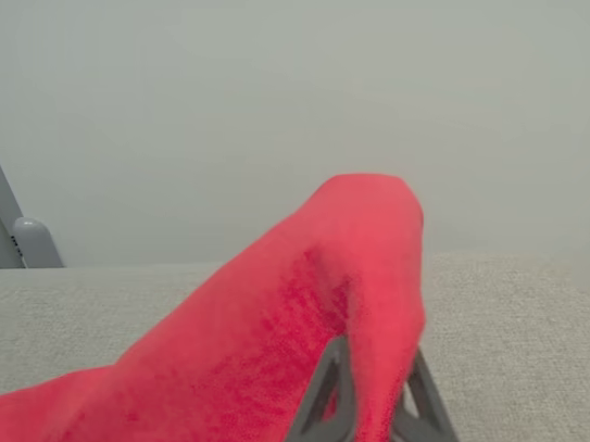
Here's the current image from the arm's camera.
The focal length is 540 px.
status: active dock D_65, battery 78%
Input: Give the depth of the spot at (126, 137) relative to the camera.
Output: Around 62.9 cm
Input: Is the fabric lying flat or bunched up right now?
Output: It's bunched and draped, raised to a peak near the middle of the view.
Input: Find the distance between the pale wall at (363, 33) and the camera.
Output: Around 54.9 cm
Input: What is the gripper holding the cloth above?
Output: The cloth is over a light grey, textured surface.
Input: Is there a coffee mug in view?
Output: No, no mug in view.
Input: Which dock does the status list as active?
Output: The active dock is D_65.
Input: Judging by depth only, is the spot at (192, 231) nearer to the viewer than the spot at (534, 297)?
Output: No
Input: Estimate the camera's range to the spot at (16, 215).
Output: Around 69.7 cm
